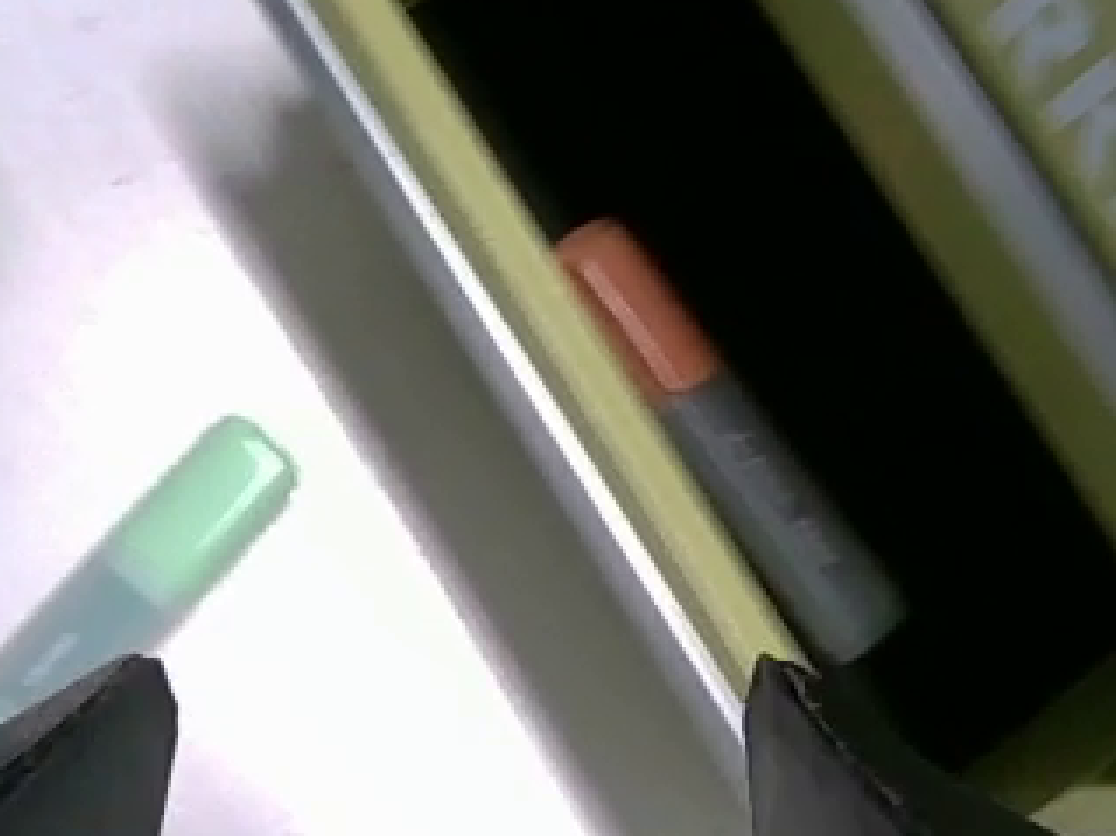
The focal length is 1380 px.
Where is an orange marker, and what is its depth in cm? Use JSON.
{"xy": [844, 606], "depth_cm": 31.5}
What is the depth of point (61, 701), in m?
0.13
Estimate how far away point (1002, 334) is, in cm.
27.0
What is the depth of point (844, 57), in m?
0.26
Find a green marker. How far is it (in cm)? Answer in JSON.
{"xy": [229, 484], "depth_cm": 30.5}
